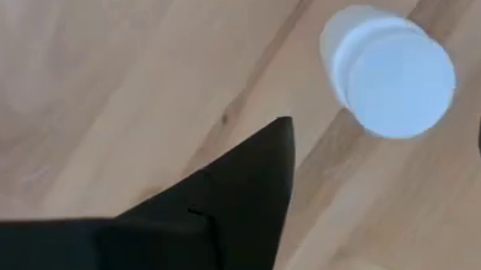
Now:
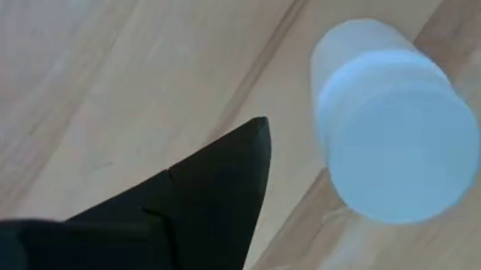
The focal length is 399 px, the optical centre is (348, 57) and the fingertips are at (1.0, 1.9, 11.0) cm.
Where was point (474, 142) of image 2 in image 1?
[448, 78]
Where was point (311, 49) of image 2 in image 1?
[319, 29]
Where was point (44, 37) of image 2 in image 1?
[104, 15]
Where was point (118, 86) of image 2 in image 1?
[162, 55]
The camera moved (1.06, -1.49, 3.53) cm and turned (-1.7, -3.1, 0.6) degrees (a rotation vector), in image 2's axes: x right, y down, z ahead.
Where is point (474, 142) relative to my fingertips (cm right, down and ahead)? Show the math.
In image 1: (448, 78)
Lens distortion: small
Without the rotation = (448, 78) rotated by (1.7, 3.1, -0.6) degrees = (471, 65)
Shift in y = 65 - 142 = -77 px
Pixels from centre = 65 - 57 = 8 px
Depth = (focal length · move down - pixels from centre · move ahead) / shift = (399 · (-1.49) - 8 · 3.53) / (-77) = (-594.51 - 28.24) / (-77) = -622.75 / (-77) = 8.1 cm
Right of the camera = (x - centre x) · depth / focal length = (474 - 348) · 8.1 / 399 = 2.6 cm
Down from the camera = (y - centre y) · depth / focal length = (142 - 57) · 8.1 / 399 = 1.7 cm
From the fingertips = (right, down, depth) - fingertips = (2.6, 1.7, 8.1) - (1.0, 1.9, 11.0) = (1.6, -0.2, -2.9) cm
Would the fingertips close on that exact spot? maybe
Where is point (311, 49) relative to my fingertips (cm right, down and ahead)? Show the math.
In image 1: (319, 29)
Lens distortion: small
Without the rotation = (319, 29) rotated by (1.7, 3.1, -0.6) degrees = (340, 17)
Shift in y = 17 - 49 = -32 px
Pixels from centre = 17 - 57 = -40 px
Depth = (focal length · move down - pixels from centre · move ahead) / shift = (399 · (-1.49) - (-40) · 3.53) / (-32) = (-594.51 - (-141.2)) / (-32) = -453.31 / (-32) = 14.2 cm
Right of the camera = (x - centre x) · depth / focal length = (311 - 348) · 14.2 / 399 = -1.3 cm
Down from the camera = (y - centre y) · depth / focal length = (49 - 57) · 14.2 / 399 = -0.3 cm
From the fingertips = (right, down, depth) - fingertips = (-1.3, -0.3, 14.2) - (1.0, 1.9, 11.0) = (-2.3, -2.2, 3.2) cm
Would the fingertips close on that exact spot? no
